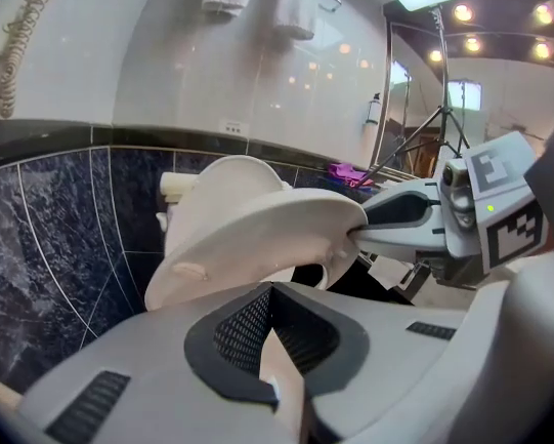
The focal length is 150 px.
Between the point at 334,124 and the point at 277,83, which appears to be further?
the point at 334,124

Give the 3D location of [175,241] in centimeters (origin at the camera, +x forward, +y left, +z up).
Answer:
(31.3, 22.8, -4.9)

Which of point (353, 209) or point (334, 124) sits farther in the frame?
point (334, 124)

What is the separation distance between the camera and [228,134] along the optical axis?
449 mm

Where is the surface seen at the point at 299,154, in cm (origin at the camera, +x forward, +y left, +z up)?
(58.5, -9.3, 27.2)

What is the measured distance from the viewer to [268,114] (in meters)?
0.466

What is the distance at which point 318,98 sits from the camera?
50.2 cm

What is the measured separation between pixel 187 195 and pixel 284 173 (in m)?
0.396

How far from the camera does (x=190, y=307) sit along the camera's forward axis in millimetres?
78

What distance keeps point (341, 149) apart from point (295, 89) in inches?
13.63

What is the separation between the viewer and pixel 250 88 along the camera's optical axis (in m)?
0.399

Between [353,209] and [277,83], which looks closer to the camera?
[353,209]

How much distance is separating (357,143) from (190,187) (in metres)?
0.784

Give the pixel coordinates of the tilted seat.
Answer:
(263, 231)

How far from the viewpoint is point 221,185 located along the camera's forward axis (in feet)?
1.107

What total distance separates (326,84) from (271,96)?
0.859ft

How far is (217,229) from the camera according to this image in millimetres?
106

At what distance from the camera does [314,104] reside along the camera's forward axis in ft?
1.662
